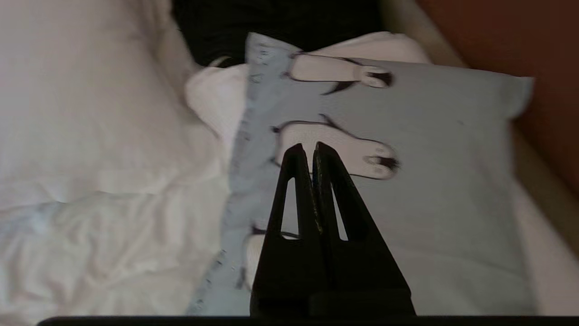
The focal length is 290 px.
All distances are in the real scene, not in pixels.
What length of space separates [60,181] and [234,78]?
33.1 centimetres

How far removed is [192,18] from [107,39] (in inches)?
8.34

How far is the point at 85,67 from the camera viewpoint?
0.450 metres

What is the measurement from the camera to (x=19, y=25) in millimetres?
420

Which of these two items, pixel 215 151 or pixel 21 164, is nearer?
pixel 21 164

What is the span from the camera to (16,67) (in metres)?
0.405

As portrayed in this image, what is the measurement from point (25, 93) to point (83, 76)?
7.4cm

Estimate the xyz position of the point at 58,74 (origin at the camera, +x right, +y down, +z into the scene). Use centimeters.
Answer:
(-34.1, -13.2, 42.7)

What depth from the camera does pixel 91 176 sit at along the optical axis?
1.524 feet

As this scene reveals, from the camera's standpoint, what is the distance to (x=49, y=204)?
1.573 feet

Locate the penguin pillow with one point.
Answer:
(429, 159)

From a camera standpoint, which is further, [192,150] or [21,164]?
[192,150]

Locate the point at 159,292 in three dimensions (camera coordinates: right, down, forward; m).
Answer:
(-0.198, 0.193, 0.439)

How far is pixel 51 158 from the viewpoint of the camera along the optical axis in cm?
42.9

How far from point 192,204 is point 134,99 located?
20.1 cm

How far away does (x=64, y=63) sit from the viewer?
43.4 centimetres

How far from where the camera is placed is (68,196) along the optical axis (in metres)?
0.469
